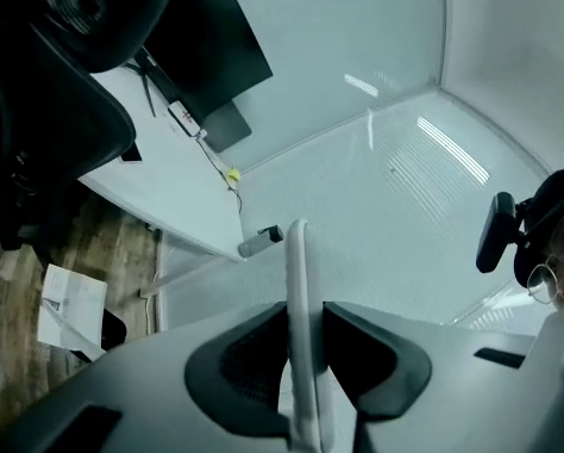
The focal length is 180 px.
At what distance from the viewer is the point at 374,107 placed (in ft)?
3.02

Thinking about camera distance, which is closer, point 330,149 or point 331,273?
point 331,273

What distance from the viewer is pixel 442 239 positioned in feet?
1.76

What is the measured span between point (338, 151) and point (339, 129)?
0.21 metres

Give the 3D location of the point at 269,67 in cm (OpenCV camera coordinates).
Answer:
(-7.2, -63.1, 57.3)

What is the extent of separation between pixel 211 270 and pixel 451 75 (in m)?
2.07

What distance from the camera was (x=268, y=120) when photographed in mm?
894

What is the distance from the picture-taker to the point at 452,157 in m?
0.62

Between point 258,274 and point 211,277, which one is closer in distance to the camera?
point 258,274

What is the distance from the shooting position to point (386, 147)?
802 mm

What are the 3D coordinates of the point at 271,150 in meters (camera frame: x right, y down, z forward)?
(-0.070, -0.463, 1.054)

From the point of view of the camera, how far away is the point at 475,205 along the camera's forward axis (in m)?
0.51

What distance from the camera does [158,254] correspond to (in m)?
1.18

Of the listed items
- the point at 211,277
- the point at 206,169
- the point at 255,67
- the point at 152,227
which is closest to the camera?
the point at 255,67

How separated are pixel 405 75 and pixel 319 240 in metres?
1.17

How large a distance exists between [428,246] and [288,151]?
0.92m

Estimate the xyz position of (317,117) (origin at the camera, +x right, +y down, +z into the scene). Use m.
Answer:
(0.190, -0.637, 0.926)

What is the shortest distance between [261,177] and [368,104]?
32.36 inches

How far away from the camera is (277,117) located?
2.905 ft

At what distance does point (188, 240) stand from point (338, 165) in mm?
768

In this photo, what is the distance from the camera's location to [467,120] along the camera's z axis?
2.095 ft

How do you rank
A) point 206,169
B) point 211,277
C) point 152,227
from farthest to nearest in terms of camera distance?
point 152,227
point 211,277
point 206,169

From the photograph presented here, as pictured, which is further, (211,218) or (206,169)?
(206,169)
